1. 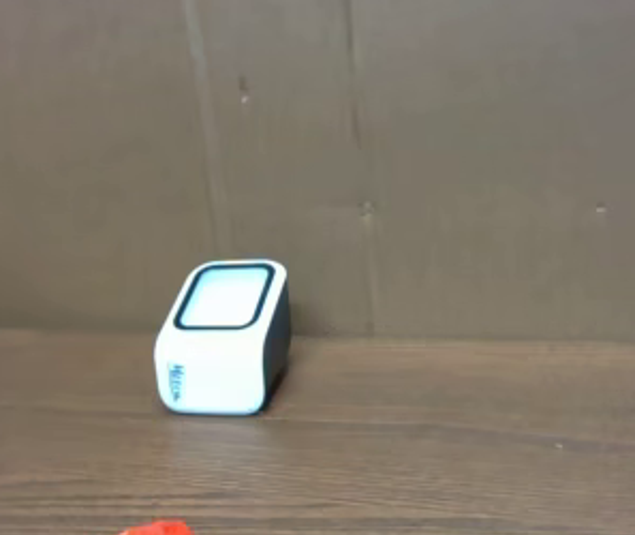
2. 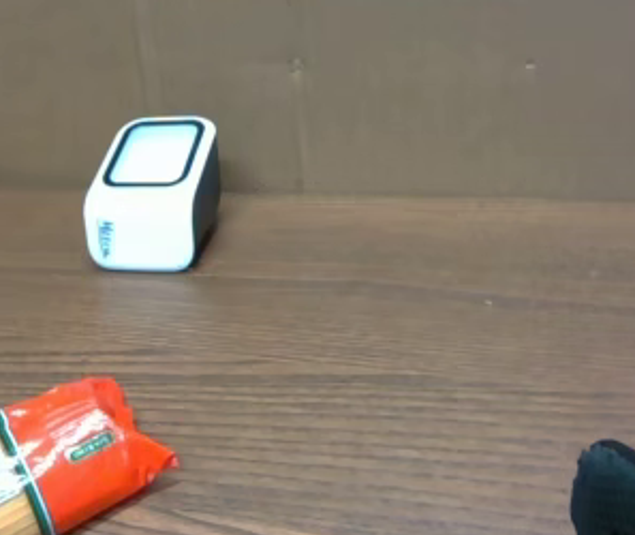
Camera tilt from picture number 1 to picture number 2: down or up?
down

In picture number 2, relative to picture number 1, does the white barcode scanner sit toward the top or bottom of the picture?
top

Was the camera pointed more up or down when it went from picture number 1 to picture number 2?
down

